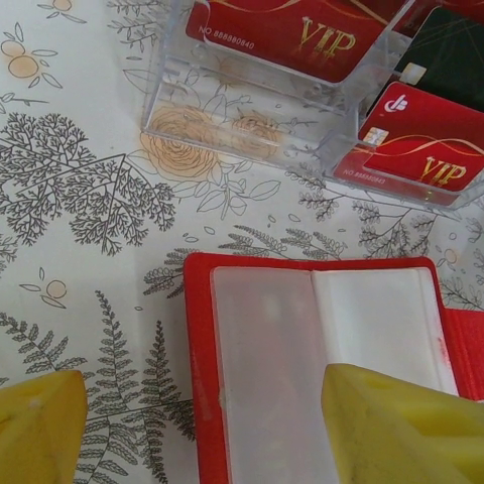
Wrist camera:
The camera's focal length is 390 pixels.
finger-to-red cover at (483, 372) gap	7.5 inches
forward reach from the fingertips to the red credit card at (316, 37)	5.2 inches
Vertical TCP aim correction toward the red credit card at (316, 37) (wrist cam)	Up
TCP lateral offset to the red credit card at (316, 37)	Right by 2.1 inches
